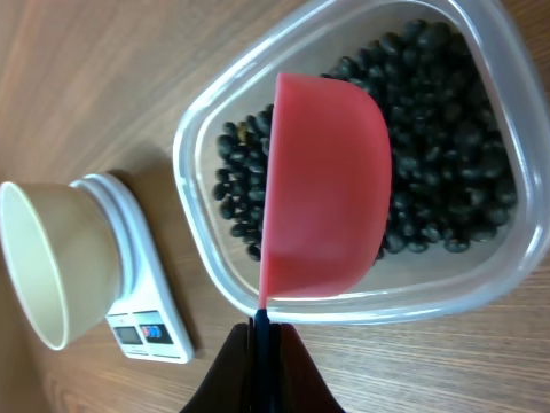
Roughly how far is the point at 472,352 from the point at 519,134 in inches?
5.54

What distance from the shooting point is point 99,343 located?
0.571 metres

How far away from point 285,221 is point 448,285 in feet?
0.218

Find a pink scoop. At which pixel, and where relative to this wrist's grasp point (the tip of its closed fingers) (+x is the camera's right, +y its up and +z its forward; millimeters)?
[325, 185], offset (16, 40, 1)

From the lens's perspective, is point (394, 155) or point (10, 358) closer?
point (394, 155)

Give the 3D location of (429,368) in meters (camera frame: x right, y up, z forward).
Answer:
(0.088, -0.093, 0.213)

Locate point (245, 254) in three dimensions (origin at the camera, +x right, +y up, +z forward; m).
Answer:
(-0.016, -0.026, 0.205)

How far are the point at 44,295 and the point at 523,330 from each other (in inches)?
17.37

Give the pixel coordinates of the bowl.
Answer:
[53,264]

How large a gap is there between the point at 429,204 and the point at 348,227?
3.06 inches

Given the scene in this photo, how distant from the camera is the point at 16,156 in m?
0.638

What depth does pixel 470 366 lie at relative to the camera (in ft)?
0.646

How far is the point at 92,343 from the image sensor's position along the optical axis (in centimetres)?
59.7

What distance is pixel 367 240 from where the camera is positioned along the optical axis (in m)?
0.100

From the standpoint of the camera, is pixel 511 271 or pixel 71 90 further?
pixel 71 90

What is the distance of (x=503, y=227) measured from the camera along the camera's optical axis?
0.137 meters

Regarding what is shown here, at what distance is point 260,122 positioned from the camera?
18.6 centimetres

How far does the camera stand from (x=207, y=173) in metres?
0.208

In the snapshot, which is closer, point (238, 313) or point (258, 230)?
point (258, 230)
